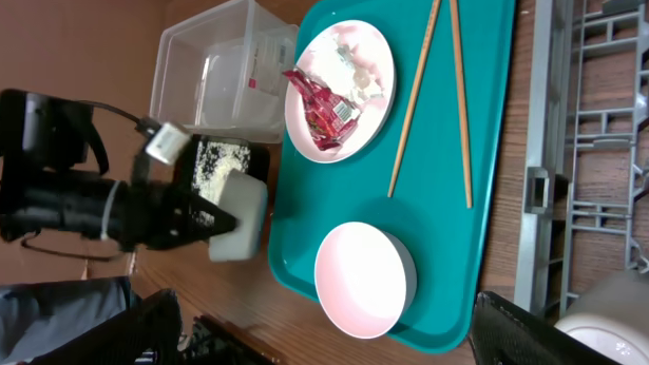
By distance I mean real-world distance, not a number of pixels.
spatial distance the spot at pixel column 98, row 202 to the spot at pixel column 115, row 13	78.5 cm.
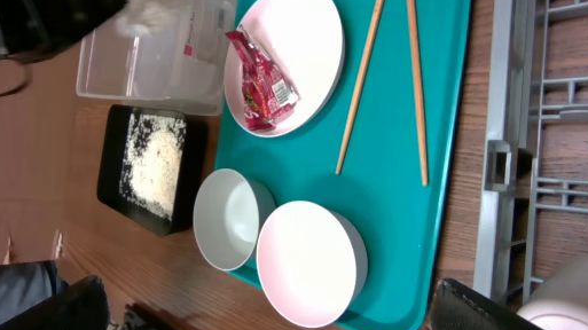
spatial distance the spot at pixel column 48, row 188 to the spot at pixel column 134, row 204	36.4 cm.
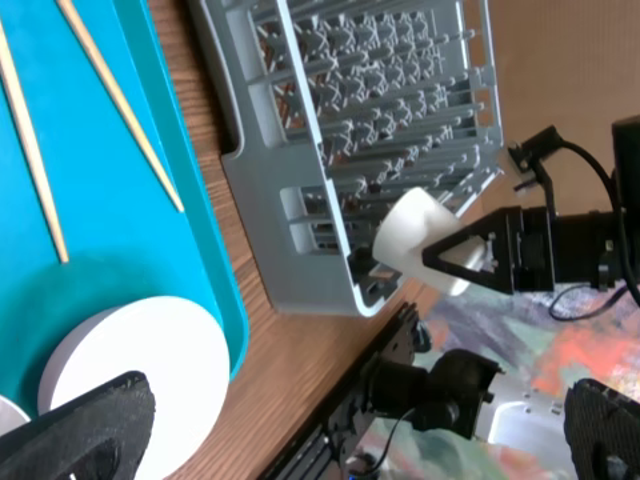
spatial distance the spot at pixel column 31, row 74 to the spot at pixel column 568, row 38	79.4 cm.
